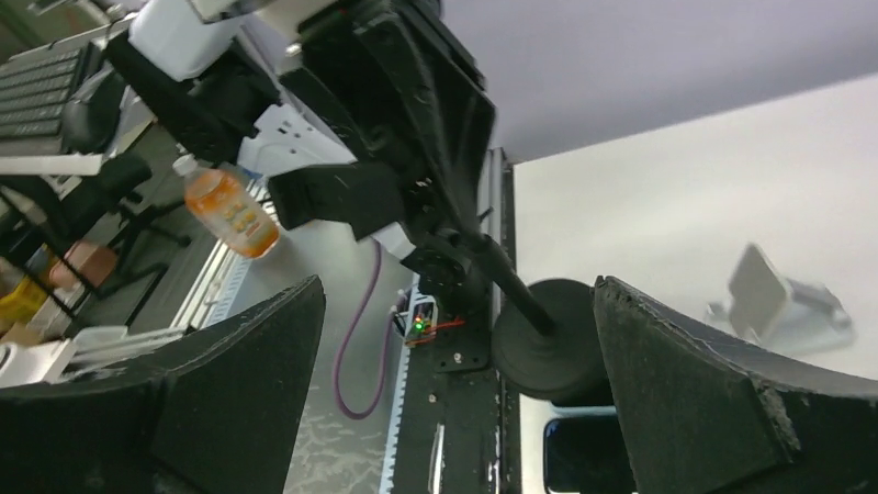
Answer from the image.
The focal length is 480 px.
| TCP lateral offset to the phone at column 586, row 463 | 11.2cm to the right |
